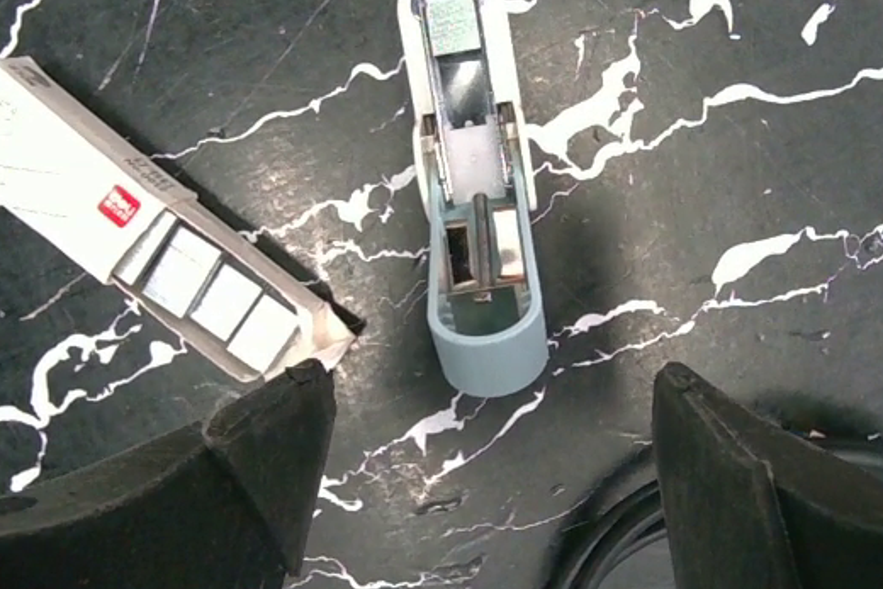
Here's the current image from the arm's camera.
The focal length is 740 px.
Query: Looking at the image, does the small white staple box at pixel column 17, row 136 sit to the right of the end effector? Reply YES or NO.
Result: NO
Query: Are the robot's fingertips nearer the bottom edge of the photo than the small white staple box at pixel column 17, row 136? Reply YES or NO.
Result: YES
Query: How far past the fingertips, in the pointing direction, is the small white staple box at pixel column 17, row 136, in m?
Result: 0.060
